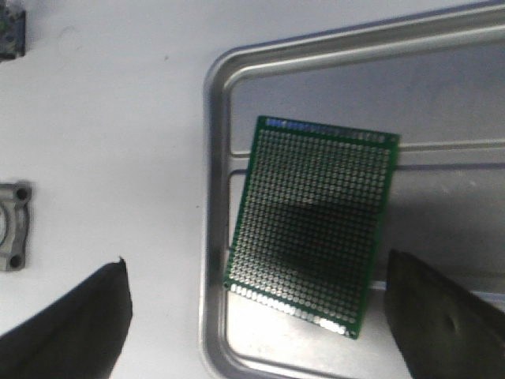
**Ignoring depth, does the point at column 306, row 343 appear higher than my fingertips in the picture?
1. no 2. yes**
1

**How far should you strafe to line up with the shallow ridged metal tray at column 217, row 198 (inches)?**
0.7 inches to the left

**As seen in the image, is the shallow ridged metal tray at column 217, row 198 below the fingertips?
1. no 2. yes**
1

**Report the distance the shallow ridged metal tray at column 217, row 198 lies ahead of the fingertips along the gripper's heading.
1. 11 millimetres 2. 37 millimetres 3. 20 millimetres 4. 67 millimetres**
4

